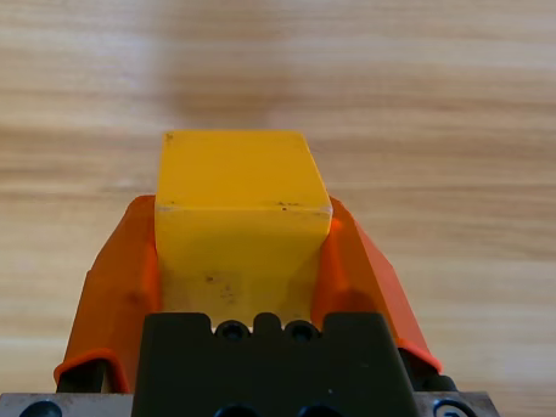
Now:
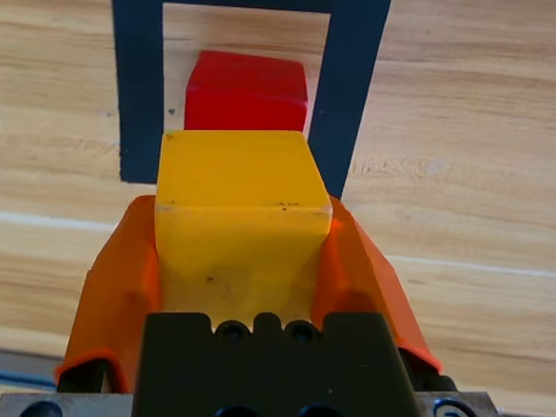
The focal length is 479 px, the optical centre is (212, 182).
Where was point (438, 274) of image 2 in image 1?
hidden
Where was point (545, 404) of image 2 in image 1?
out of view
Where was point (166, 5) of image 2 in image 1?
out of view
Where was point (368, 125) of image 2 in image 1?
out of view
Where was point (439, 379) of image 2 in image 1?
on the gripper
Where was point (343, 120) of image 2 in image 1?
out of view
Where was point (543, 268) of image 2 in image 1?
hidden
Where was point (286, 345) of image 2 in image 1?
on the gripper
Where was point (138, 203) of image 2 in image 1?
on the gripper
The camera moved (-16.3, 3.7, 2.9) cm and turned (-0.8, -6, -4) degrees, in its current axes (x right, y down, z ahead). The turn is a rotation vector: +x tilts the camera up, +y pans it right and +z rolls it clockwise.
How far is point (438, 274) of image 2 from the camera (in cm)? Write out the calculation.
Match in image 1: hidden, so can't triangulate
Depth by eye: about 23.4 cm
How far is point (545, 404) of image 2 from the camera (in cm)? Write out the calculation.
Match in image 1: out of view, so can't triangulate
Depth by eye: about 27.8 cm
